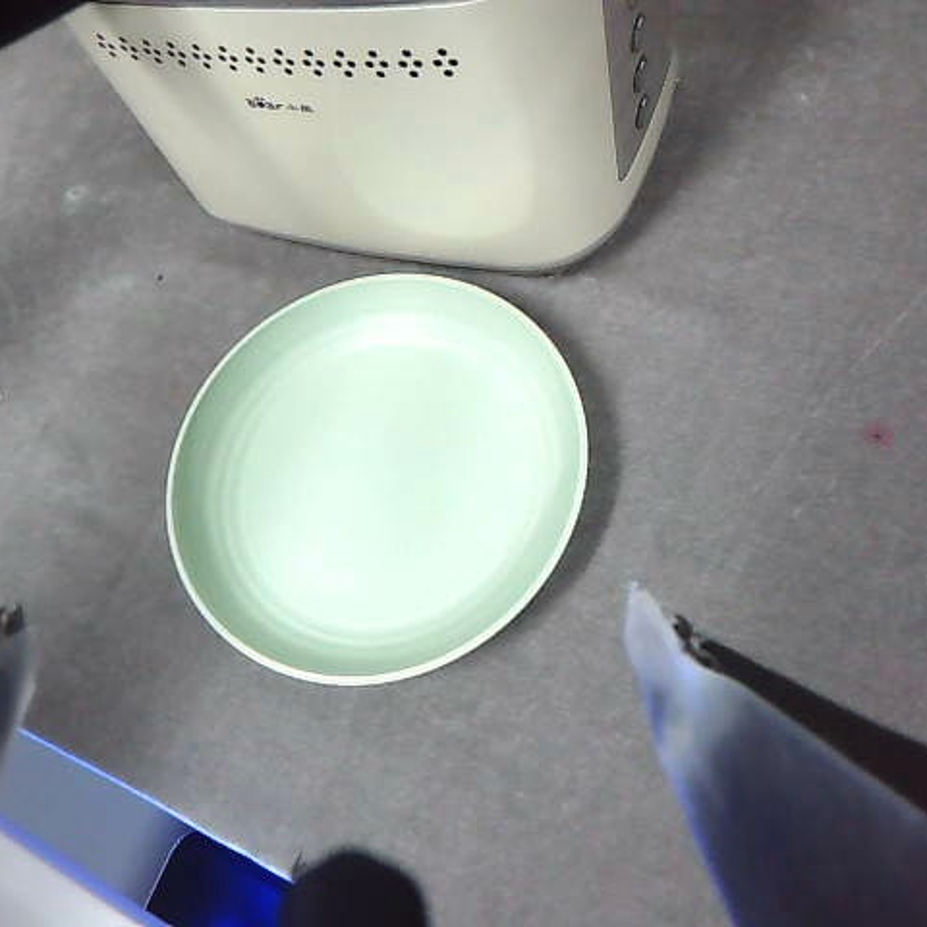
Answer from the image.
Input: how far to the pale mint-green plate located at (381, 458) from the fingertips
Tell me briefly.
Output: About 28.0 centimeters straight-line.
Input: Compute the displacement from the fingertips to the toaster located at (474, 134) in the end-effector frame. Tell me briefly.
Output: 5.2 centimeters right, 6.8 centimeters up and 23.9 centimeters forward, gripper frame.
